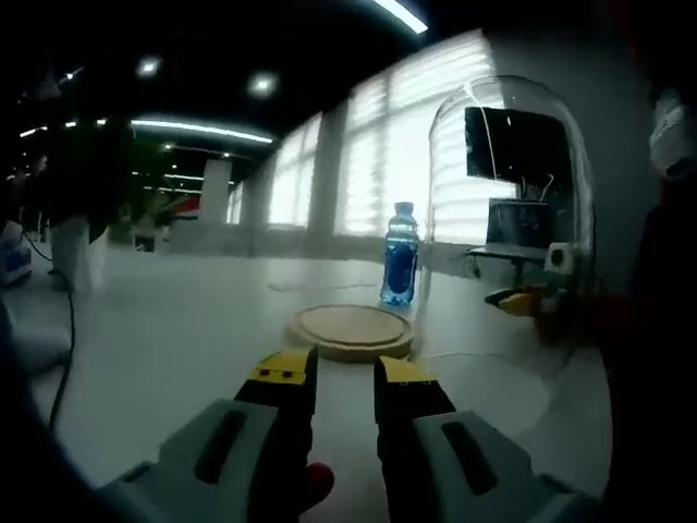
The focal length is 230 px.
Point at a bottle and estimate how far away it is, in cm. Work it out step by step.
Position in the image: (400, 239)
Edges: (385, 252), (417, 255)
Size in the image = √((417 − 385)² + (255 − 252)²) = 32 px
Physical size ≈ 6.6 cm
Depth = focal length × physical size ÷ size in the image = 230 × 6.6 ÷ 32 = 47.4 cm
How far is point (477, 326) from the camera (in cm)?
34.2
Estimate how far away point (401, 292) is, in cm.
47.2
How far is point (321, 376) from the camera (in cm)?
18.8
